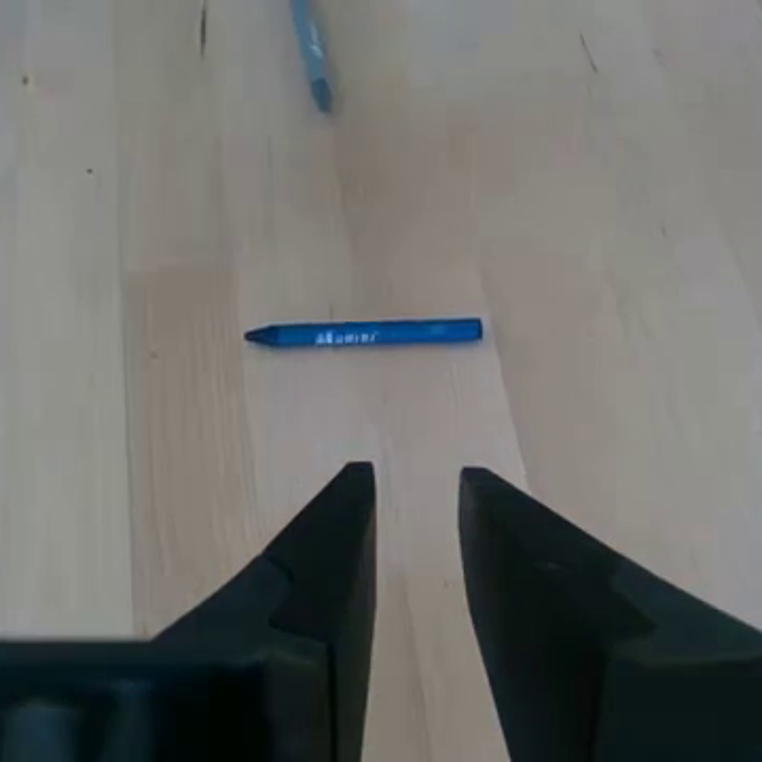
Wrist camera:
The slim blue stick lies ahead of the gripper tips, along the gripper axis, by 5.7 inches.
